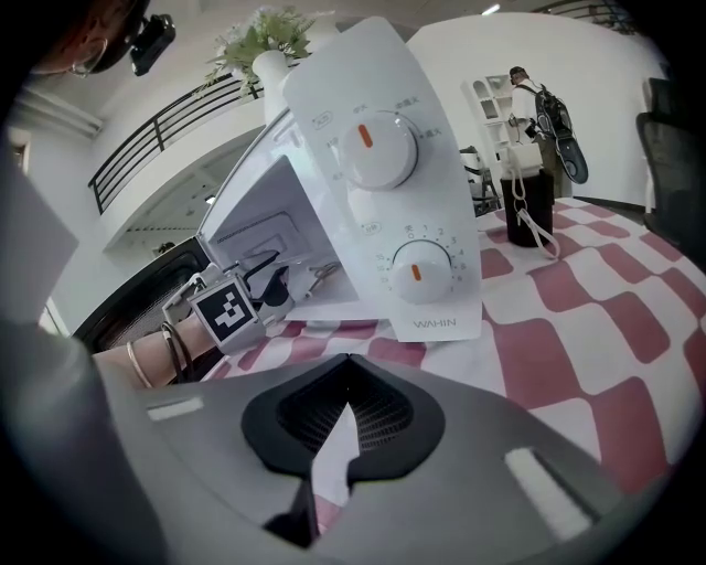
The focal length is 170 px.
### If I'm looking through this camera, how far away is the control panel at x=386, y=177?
About 71 millimetres

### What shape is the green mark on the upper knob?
The mark is orange, and it's a short bar.

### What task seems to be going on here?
Using a microwave with hand-held grippers

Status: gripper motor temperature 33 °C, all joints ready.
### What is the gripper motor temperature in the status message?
The gripper motor temperature is 33 °C.

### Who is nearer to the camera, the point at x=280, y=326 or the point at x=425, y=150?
The point at x=425, y=150

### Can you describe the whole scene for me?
A white microwave with its door open stands on a table with a red and white checked cloth, and a gripper is in the foreground. Another arm with a black and white square marker reaches in from the left. Behind the table, a person wearing a dark backpack stands near a white wall, and there is a balcony with a dark railing.

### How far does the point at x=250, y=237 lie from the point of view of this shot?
About 370 millimetres

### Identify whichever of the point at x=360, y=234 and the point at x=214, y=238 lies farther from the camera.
The point at x=214, y=238

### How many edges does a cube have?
Twelve edges

